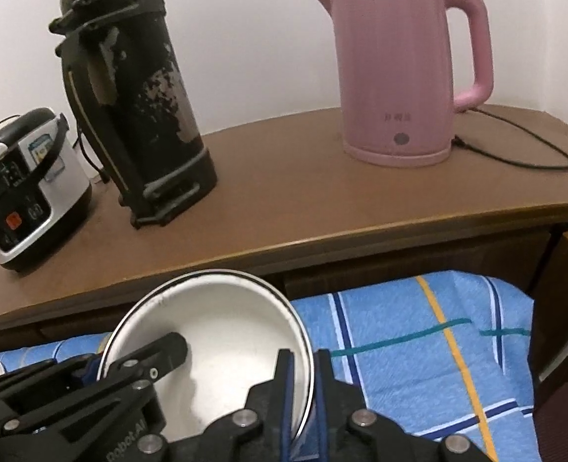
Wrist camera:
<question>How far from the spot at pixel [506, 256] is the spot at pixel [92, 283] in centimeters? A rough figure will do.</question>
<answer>45 cm.</answer>
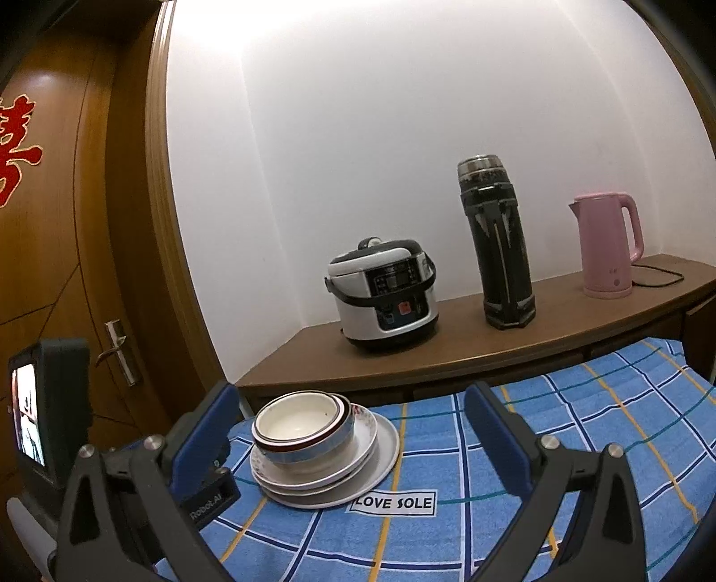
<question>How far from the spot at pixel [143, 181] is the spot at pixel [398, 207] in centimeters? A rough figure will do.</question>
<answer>67 cm.</answer>
